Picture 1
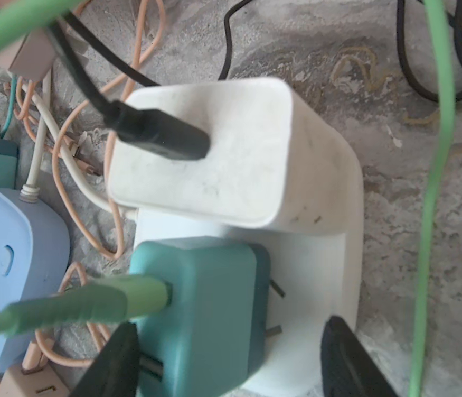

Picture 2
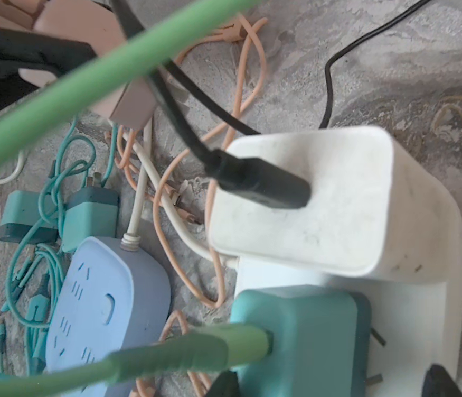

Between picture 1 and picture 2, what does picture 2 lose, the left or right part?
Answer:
right
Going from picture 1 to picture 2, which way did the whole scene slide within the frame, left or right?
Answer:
right
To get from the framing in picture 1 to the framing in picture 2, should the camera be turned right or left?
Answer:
left
